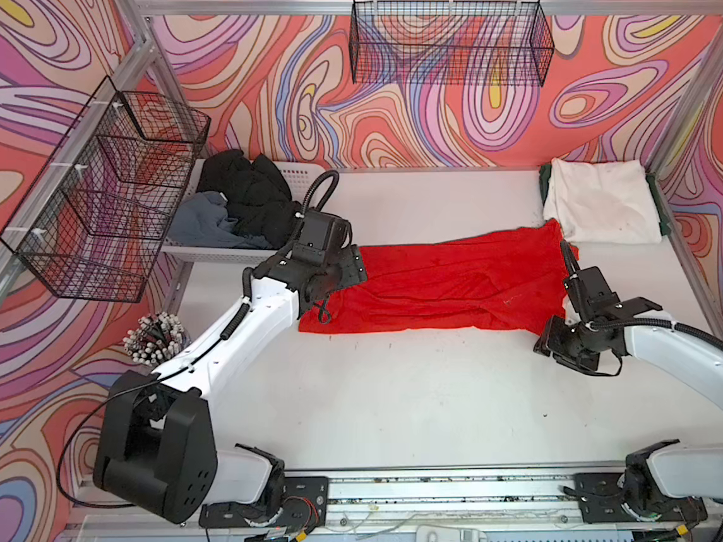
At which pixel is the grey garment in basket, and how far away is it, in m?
(201, 221), 1.007 m
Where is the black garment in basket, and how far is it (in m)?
(261, 205), 1.005 m
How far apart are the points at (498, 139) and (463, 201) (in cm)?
19.1
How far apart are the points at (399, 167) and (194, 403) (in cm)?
93.1
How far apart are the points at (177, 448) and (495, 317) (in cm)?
64.3
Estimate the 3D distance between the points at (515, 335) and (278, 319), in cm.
54.8
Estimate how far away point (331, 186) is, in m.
0.747
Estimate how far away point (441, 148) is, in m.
1.243
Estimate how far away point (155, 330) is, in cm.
76.3
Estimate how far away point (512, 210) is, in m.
1.185
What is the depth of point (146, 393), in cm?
45.1
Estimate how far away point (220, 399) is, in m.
0.476
